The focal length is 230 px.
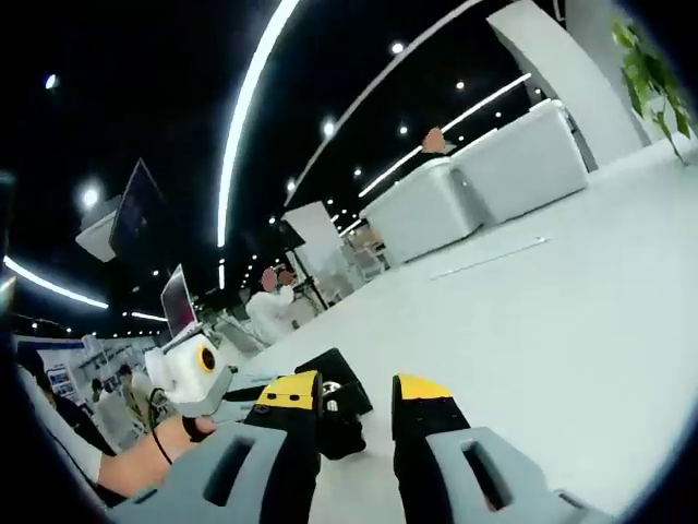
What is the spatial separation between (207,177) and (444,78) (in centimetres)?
402.5

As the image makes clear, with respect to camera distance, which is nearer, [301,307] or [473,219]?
[473,219]

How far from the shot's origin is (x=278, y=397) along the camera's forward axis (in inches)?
3.08

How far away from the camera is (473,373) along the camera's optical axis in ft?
0.474

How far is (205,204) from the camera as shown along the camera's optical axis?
120.10 inches

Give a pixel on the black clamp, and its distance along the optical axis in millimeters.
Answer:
(340, 402), 151 millimeters

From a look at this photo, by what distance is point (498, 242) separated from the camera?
1.444 feet

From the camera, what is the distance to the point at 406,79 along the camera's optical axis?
256.8 centimetres

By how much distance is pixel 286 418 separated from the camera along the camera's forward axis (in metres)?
0.066

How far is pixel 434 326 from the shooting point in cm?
26.4

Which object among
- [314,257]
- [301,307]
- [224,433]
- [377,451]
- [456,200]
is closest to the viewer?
[224,433]

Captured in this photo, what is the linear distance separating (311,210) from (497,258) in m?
5.251

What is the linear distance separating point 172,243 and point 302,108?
3.259 m

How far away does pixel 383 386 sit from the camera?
19.5 cm

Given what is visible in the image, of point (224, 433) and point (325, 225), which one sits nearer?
point (224, 433)

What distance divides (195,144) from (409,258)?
9.231ft

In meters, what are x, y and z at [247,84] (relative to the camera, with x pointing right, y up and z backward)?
(-0.988, 1.551, -1.368)

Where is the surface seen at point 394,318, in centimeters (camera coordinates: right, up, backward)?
(5.7, -9.3, -37.9)
